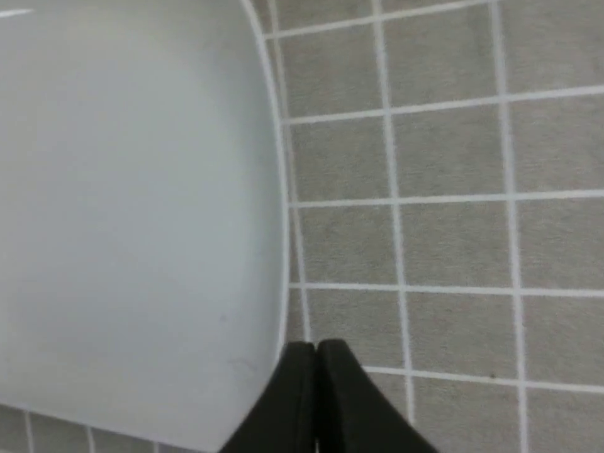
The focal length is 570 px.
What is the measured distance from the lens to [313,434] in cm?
8.5

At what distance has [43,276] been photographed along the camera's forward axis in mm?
335

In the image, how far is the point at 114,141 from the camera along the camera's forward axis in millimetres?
308

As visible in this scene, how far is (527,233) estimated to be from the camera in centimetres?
24.3

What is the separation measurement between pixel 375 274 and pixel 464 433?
0.270 ft

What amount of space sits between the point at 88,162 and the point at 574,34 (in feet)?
0.80

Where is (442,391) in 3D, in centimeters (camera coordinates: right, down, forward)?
(6.5, 7.6, 26.3)

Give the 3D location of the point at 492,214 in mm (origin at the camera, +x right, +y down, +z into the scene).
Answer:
(82, -5, 248)

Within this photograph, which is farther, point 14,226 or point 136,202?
point 14,226

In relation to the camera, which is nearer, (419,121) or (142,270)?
(419,121)

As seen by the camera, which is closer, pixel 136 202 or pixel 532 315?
pixel 532 315

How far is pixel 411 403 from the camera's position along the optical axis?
0.27 metres

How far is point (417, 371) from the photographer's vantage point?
267mm

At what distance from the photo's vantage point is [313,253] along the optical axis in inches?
11.01

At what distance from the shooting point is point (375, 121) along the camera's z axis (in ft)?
0.86

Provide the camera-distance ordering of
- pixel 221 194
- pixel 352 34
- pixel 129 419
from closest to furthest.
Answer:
pixel 352 34
pixel 221 194
pixel 129 419

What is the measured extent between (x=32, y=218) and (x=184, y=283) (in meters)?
0.11

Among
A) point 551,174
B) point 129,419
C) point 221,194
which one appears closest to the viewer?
point 551,174

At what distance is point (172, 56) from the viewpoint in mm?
288

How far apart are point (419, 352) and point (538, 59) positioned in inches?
5.35

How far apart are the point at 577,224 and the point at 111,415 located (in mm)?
263

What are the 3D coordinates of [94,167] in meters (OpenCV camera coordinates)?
(-0.114, -0.033, 0.314)
